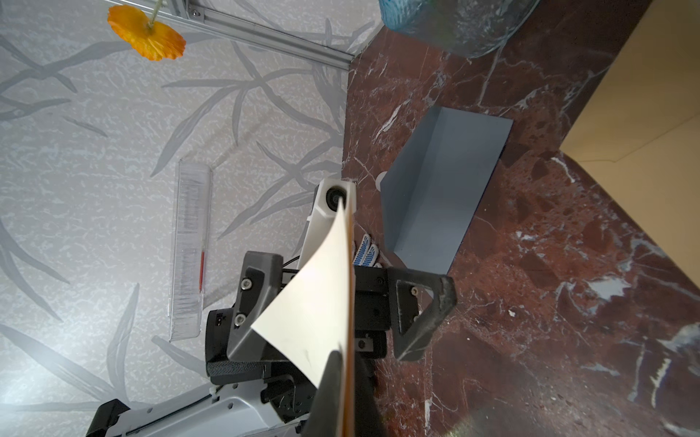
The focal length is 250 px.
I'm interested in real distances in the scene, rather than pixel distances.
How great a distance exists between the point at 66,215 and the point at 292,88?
1.856 feet

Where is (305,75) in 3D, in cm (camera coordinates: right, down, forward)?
(-9.8, -36.3, 66.1)

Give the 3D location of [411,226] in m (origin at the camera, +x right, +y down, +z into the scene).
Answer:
(0.110, 0.009, 0.386)

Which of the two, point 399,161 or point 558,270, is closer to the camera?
point 558,270

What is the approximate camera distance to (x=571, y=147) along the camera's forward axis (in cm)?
19.2

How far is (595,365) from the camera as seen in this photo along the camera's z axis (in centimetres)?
18.5

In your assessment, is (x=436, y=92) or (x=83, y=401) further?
(x=83, y=401)

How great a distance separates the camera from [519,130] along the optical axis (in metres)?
0.241

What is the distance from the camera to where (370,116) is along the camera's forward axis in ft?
1.733

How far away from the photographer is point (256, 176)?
0.646m

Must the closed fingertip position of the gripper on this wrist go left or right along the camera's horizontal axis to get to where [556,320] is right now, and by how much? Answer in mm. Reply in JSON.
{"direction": "right", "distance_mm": 181}

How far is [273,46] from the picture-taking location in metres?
0.612

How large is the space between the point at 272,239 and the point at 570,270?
2.004ft

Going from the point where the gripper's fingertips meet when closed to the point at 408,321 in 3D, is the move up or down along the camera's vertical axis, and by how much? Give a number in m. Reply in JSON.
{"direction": "down", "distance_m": 0.021}

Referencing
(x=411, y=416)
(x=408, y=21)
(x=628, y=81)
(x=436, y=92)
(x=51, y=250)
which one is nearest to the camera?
(x=628, y=81)

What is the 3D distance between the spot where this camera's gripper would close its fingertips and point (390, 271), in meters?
0.122

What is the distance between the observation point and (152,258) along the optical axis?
581mm

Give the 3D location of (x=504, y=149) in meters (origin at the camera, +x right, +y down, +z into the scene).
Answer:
(0.169, -0.068, 0.254)

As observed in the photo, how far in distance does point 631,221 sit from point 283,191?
0.625 metres

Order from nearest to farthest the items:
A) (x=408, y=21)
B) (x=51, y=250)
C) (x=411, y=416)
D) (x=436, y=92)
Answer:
(x=408, y=21) < (x=436, y=92) < (x=411, y=416) < (x=51, y=250)

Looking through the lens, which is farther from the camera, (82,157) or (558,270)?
(82,157)

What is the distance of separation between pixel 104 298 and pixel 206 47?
1.919ft

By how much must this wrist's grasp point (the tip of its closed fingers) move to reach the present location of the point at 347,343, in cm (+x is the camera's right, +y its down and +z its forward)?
(0.1, -1.3, -1.4)

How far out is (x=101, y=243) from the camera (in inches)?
21.33

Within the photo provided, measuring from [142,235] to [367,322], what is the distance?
607mm

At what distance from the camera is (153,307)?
0.594 meters

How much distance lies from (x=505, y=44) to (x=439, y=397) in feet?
1.298
